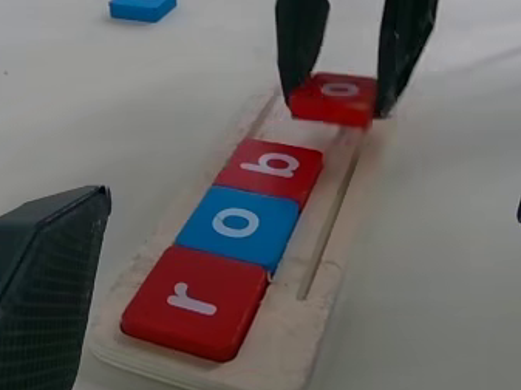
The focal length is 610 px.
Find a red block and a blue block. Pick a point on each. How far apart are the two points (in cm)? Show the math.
Red block: pixel (197, 302), depth ~ 17.5 cm
Blue block: pixel (240, 225), depth ~ 20.4 cm
Gap in the image plane ~ 2.3 cm
Depth gap = 20.4 - 17.5 = 2.9 cm
Straight-line distance = sqrt(gap in the image plane**2 + depth gap**2) = sqrt(2.3**2 + 2.9**2) = 3.7 cm
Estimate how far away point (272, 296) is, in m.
0.18
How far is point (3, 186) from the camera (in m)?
0.24
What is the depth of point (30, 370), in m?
0.07
